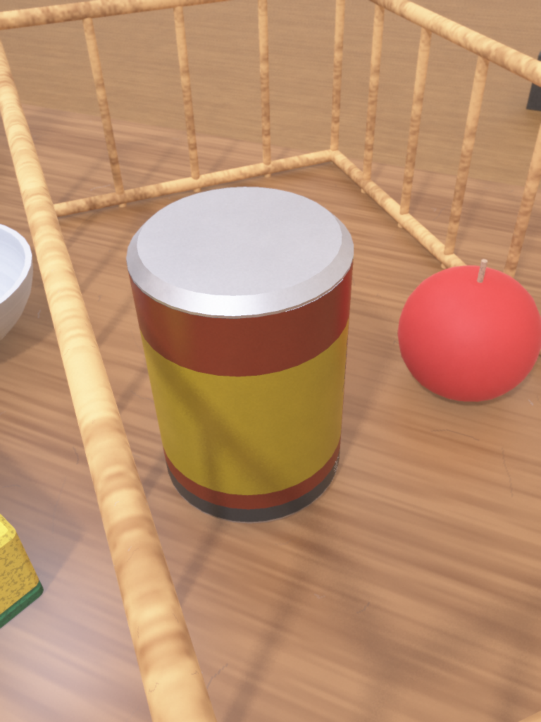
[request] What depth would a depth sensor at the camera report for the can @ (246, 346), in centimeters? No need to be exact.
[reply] Depth: 20 centimetres.
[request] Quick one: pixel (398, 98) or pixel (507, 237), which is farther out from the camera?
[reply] Pixel (398, 98) is further away.
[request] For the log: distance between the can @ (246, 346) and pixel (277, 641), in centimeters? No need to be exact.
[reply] Straight line: 10 centimetres.
